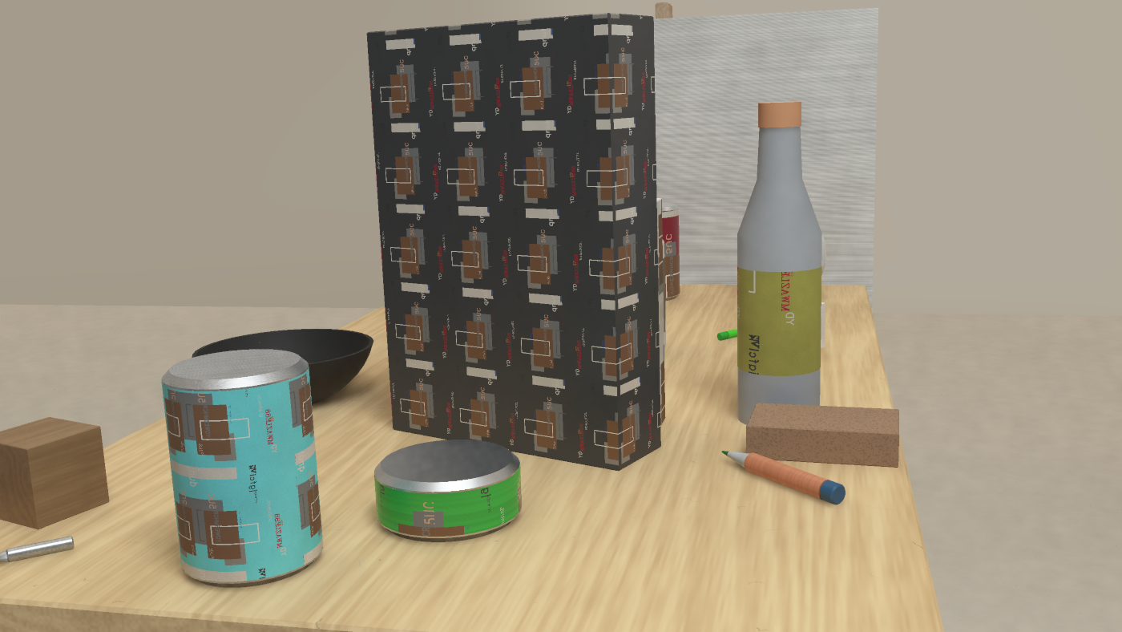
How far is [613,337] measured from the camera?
707 millimetres

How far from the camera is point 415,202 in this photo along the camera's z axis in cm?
77.8

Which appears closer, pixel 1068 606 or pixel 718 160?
pixel 718 160

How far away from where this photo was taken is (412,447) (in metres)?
0.674

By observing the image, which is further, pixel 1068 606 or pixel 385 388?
pixel 1068 606

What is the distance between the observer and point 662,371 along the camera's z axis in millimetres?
819

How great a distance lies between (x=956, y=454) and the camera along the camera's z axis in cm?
328.7

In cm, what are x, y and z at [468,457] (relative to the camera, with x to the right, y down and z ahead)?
(-5.4, 8.3, 65.2)

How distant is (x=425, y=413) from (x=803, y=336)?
0.277 metres

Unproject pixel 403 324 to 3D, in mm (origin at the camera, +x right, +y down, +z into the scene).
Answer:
(-114, 6, 806)

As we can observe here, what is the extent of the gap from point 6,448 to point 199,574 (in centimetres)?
17.7

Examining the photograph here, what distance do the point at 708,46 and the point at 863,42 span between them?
189 millimetres

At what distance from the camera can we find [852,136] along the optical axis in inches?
54.30

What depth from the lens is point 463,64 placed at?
0.733 m

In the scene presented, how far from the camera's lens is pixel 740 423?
81.7 centimetres

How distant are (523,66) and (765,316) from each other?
0.245m

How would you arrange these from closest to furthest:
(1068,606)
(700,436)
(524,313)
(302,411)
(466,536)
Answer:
(302,411)
(466,536)
(524,313)
(700,436)
(1068,606)
